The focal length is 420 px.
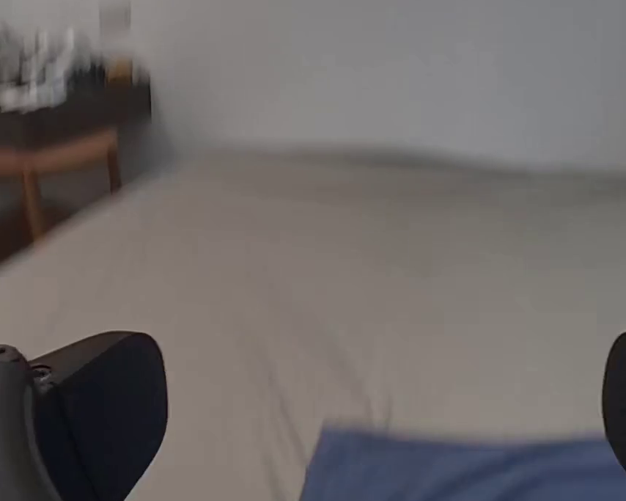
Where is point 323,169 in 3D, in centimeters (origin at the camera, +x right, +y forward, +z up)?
(3.2, 131.4, 25.8)

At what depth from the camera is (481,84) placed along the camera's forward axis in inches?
46.47

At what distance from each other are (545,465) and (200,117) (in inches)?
58.82

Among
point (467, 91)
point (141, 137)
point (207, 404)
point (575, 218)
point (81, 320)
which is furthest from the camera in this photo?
point (141, 137)

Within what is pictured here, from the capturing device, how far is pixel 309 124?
4.589 ft

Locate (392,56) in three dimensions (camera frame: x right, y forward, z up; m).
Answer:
(0.248, 1.212, 0.619)

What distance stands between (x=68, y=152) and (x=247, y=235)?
65.1 cm

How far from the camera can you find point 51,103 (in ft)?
3.648

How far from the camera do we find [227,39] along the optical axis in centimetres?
132.7

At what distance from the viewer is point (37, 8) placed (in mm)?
1469

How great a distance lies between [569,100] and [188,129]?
1400 millimetres

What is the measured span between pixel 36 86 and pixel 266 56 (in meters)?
0.829

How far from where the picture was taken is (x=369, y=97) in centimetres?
129.7

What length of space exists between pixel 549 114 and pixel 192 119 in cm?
130.2

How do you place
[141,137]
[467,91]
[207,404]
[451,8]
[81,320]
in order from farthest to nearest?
1. [141,137]
2. [467,91]
3. [451,8]
4. [81,320]
5. [207,404]

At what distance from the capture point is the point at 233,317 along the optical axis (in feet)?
2.269

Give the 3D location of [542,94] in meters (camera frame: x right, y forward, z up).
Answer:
(0.743, 1.138, 0.483)

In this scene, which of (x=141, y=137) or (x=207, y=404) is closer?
(x=207, y=404)

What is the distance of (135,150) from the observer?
1.655 meters

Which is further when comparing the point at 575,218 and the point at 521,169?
the point at 521,169

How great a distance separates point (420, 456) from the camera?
45.3cm

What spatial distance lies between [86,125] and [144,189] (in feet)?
1.219

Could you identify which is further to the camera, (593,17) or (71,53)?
(71,53)
